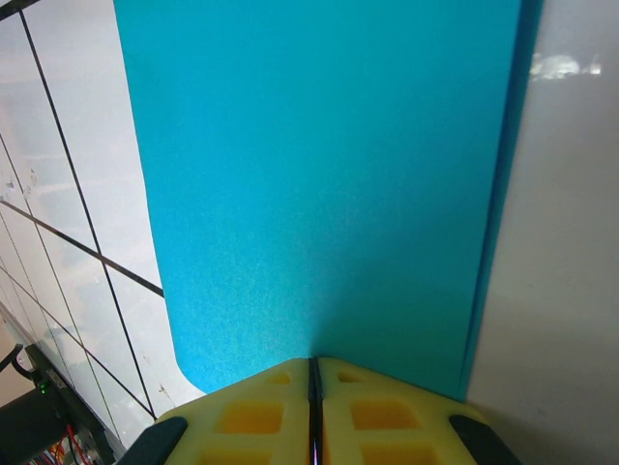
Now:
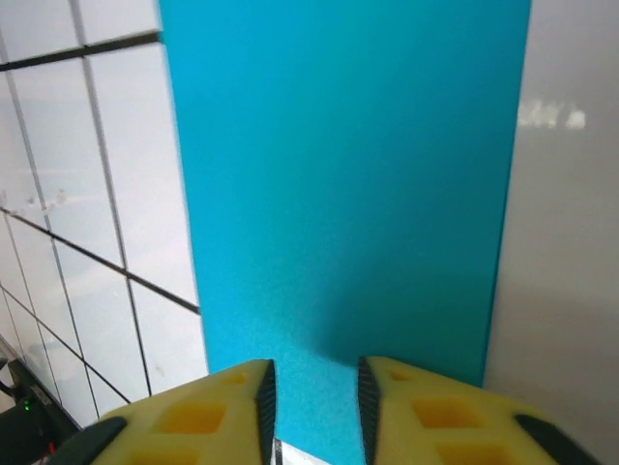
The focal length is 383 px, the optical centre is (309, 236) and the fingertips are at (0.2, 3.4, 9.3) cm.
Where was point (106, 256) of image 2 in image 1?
[82, 241]
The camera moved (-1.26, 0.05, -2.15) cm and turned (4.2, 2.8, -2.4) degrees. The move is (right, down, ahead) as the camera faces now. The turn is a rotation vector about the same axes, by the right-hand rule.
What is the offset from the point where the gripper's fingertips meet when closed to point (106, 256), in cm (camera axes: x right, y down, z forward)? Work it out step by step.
In image 1: (82, 241)
Lens distortion: small
Without the rotation = (82, 241) rotated by (-4.2, -2.8, 2.4) degrees = (55, 259)
Disparity in x = 55 - 106 = -51 px
Pixels from centre = 55 - 309 = -254 px
Depth = (focal length × move right - pixels from centre × move ahead) / disparity = (383 × (-1.26) - (-254) × (-2.15)) / (-51) = (-482.58 - 546.1) / (-51) = -1028.68 / (-51) = 20.2 cm
Right of the camera = (x - centre x) × depth / focal length = (106 - 309) × 20.2 / 383 = -10.7 cm
Down from the camera = (y - centre y) × depth / focal length = (256 - 236) × 20.2 / 383 = 1.1 cm
From the fingertips = (right, down, depth) - fingertips = (-10.7, 1.1, 20.2) - (0.2, 3.4, 9.3) = (-10.9, -2.3, 10.9) cm
Between the fingers? no
